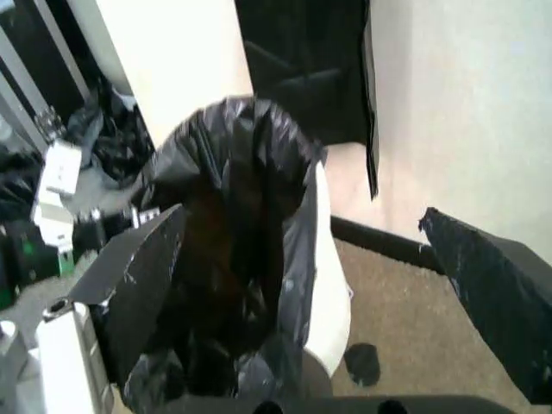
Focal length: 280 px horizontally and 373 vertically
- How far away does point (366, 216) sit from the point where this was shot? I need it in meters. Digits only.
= 0.612
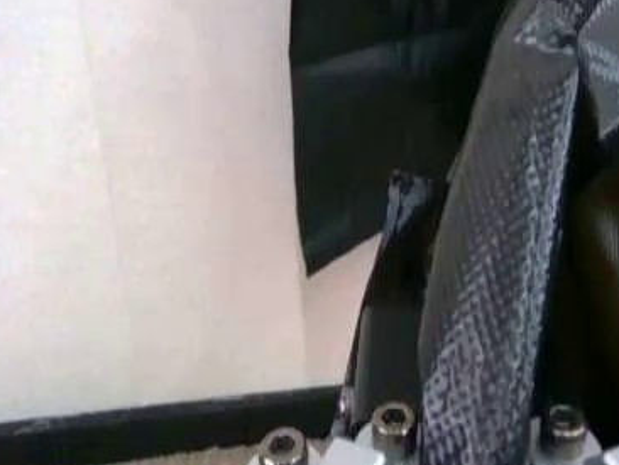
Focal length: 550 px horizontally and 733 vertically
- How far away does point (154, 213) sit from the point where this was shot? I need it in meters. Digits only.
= 0.444
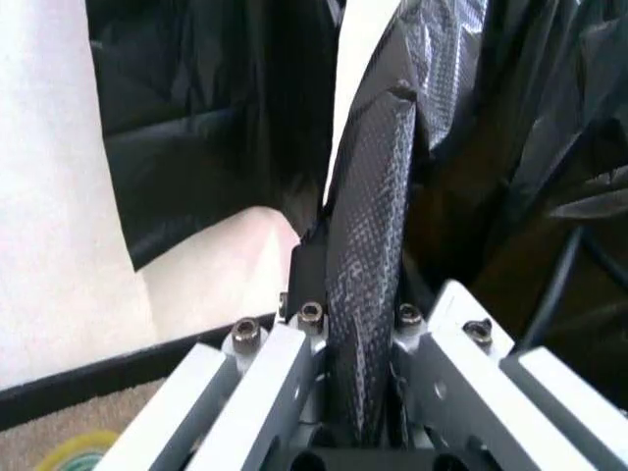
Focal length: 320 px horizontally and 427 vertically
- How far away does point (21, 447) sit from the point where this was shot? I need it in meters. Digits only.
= 0.412
